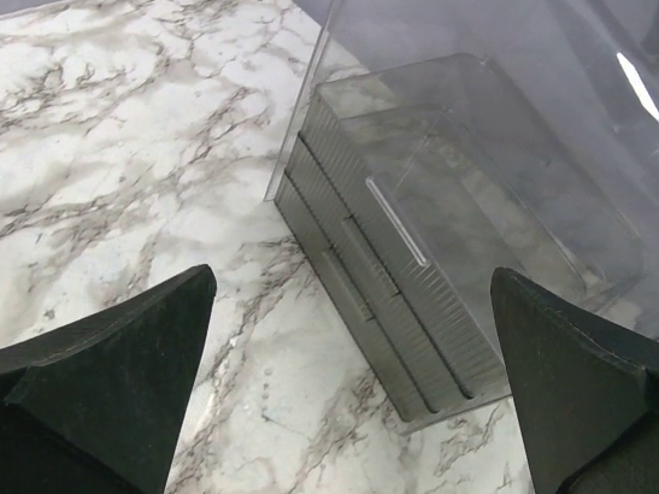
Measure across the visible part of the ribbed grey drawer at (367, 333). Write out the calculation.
Physical span ≈ 23.6 cm
Opposite edges: (281, 186), (418, 419)
Span in the image = √((418 − 281)² + (419 − 186)²) = 270 px
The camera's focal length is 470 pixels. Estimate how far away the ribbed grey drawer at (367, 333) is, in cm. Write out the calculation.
Distance from the camera = focal length × physical span ÷ span in the image = 470 × 23.6 ÷ 270 = 41.1 cm
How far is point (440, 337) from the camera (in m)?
0.31
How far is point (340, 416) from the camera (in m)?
0.39
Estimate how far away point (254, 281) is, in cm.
41.8
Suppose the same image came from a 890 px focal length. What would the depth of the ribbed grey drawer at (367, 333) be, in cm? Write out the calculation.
Distance from the camera = focal length × physical span ÷ span in the image = 890 × 23.6 ÷ 270 = 77.8 cm
